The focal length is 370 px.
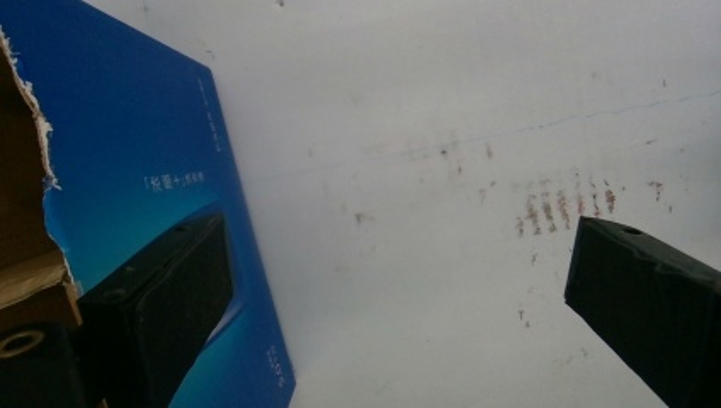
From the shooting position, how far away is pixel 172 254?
73 mm

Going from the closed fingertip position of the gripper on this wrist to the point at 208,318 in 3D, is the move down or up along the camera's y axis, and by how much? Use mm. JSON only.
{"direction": "down", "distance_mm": 19}

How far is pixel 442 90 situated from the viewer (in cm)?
25.4

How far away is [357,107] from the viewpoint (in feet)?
0.845

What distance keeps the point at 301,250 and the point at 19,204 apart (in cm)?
16.5

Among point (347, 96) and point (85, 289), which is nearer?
point (85, 289)

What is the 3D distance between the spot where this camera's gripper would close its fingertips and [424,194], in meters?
0.158

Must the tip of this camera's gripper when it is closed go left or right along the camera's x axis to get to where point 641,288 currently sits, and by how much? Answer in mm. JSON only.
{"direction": "right", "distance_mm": 43}

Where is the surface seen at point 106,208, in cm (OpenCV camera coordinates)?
(-8.8, 0.1, 12.7)

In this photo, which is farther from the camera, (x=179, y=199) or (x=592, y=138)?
(x=592, y=138)

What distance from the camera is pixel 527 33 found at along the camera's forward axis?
0.246 m

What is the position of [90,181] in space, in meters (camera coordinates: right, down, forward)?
(-0.090, -0.008, 0.122)

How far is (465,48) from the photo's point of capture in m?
0.249

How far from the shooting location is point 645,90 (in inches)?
9.87

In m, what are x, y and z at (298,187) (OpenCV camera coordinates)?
(-0.045, -0.012, 0.268)

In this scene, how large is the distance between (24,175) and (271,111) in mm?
145

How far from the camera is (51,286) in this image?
0.360 ft

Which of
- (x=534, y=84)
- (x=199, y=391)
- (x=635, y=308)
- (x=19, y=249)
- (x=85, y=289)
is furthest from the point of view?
(x=534, y=84)

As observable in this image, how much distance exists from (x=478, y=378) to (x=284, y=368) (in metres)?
0.151

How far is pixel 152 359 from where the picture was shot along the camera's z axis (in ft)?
0.204

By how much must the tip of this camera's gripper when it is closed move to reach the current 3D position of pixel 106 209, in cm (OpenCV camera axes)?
(-9.8, -0.6, 1.3)

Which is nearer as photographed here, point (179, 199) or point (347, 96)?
point (179, 199)

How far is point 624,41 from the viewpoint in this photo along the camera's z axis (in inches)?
9.68

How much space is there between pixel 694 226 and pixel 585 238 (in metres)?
0.263

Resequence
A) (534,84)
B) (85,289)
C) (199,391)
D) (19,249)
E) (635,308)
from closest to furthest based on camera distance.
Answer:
(635,308) → (85,289) → (199,391) → (19,249) → (534,84)

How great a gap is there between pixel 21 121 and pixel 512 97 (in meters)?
0.303

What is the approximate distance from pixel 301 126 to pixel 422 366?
20.6 centimetres
